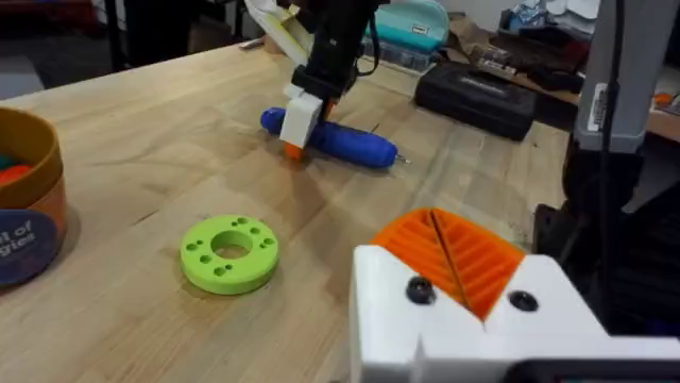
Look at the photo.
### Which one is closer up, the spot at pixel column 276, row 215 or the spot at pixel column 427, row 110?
The spot at pixel column 276, row 215.

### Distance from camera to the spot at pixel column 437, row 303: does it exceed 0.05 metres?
Yes.

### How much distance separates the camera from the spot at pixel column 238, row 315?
0.328 metres.

